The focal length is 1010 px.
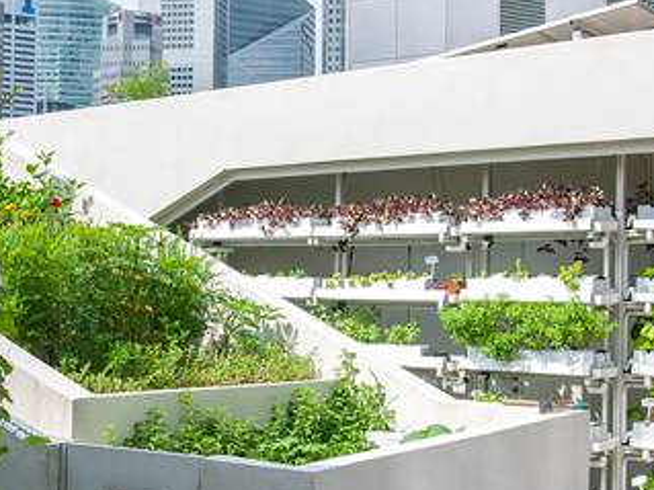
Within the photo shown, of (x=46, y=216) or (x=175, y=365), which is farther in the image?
(x=46, y=216)

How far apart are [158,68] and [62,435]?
38.9 ft

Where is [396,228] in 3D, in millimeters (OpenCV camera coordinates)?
(539, -128, 7990)

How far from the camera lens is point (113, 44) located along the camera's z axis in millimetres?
54003

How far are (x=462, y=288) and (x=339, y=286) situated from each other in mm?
1056

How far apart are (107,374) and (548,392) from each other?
4.33 meters

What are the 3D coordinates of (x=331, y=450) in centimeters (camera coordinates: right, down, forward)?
(2, 98, 486)

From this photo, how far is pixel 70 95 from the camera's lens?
183ft

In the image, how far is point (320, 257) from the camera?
31.5 ft

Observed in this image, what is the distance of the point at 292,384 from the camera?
553 centimetres

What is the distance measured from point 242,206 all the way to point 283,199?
0.55 metres

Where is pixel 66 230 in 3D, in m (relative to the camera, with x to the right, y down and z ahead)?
(-1.61, -0.09, 6.12)

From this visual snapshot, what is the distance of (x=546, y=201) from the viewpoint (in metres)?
7.36

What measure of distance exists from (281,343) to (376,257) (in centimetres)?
338

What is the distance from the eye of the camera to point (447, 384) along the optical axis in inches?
310

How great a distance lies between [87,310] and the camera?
5334mm

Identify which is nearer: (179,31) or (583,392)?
(583,392)

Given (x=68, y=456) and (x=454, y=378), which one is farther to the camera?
(x=454, y=378)

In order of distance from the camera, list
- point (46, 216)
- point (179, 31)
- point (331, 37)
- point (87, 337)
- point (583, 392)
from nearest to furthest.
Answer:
point (87, 337) → point (46, 216) → point (583, 392) → point (179, 31) → point (331, 37)

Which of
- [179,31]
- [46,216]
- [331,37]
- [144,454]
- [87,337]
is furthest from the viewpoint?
[331,37]

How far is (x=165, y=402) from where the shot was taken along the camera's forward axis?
4.71m

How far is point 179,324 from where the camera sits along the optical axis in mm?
5887

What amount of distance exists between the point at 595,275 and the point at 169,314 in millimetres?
3516
